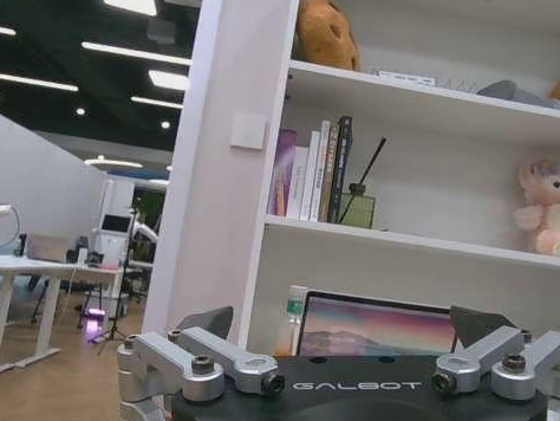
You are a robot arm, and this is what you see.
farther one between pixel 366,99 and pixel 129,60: Pixel 129,60.
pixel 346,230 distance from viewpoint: 0.99 m.
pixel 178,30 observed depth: 6.25 m.
